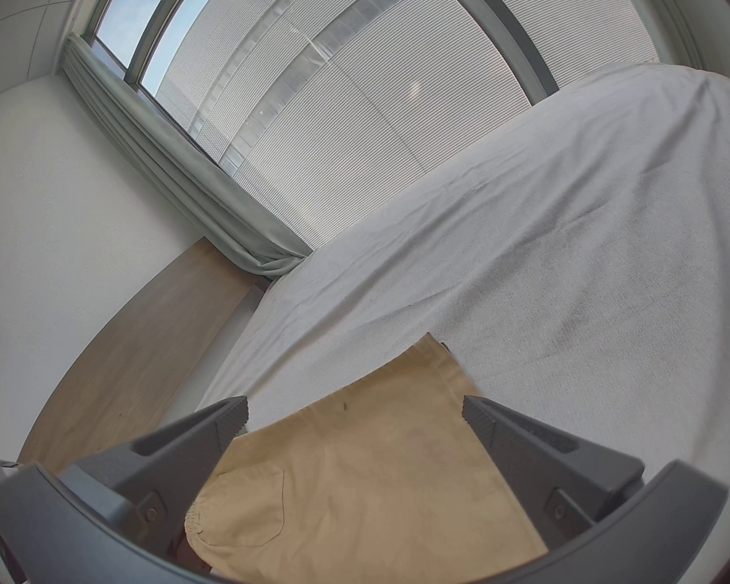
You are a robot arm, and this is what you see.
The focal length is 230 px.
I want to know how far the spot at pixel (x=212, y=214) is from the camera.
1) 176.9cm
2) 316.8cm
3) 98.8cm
3)
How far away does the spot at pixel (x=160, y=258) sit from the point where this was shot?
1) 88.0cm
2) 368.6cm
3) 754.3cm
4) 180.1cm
1)
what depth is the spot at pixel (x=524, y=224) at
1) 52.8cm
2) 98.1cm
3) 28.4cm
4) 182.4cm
3)
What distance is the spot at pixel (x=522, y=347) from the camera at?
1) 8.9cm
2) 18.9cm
2)
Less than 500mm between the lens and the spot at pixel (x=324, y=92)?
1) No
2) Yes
1)
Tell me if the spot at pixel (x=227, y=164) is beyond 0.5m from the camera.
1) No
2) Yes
2)
